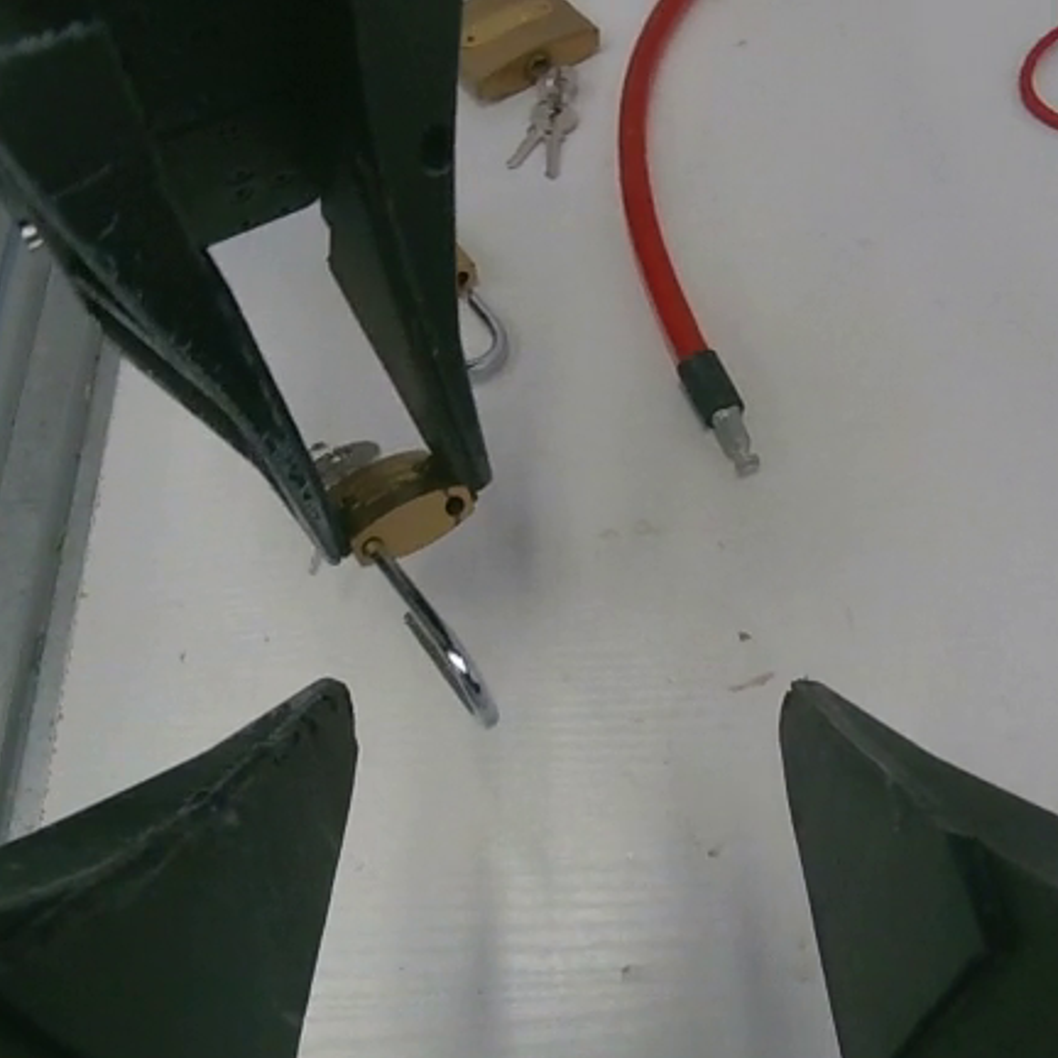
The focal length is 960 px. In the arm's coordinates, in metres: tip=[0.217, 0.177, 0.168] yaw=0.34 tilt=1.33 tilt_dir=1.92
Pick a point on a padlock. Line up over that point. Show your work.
Padlock: pixel (513, 35)
Going straight down, the gripper lands at: (593, 874)
Gap right in the image ≈ -0.035 m
Gap up in the image ≈ 0.366 m
Image right, in the arm's axes = (cos(yaw), sin(yaw)) = (cos(0.34), sin(0.34)) = (0.943, 0.333)
Image up, in the arm's axes = (-sin(yaw), cos(yaw)) = (-0.333, 0.943)
Move = gap right · image right + gap up · image up = -0.035 · (0.943, 0.333) + 0.366 · (-0.333, 0.943) = (-0.155, 0.333) m
Target = tip + move = (0.217, 0.177) + (-0.155, 0.333) = (0.062, 0.510) m
Distance to move = √((-0.155)² + 0.333²) = 0.367 m
Lined up already (within 0.02 m)? 0.367 ≥ 0.02, so no
